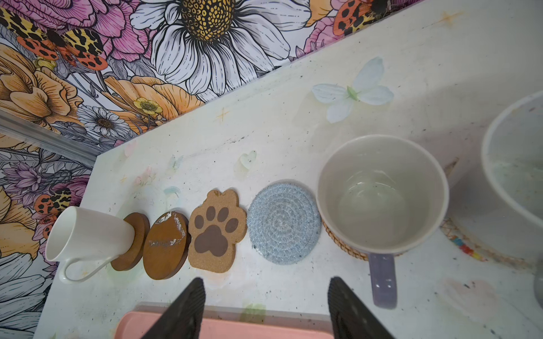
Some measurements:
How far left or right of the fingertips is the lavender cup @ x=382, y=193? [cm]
12.7 cm to the right
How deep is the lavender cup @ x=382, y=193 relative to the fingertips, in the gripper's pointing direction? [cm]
12.0 cm
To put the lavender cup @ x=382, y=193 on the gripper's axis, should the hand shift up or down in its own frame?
down
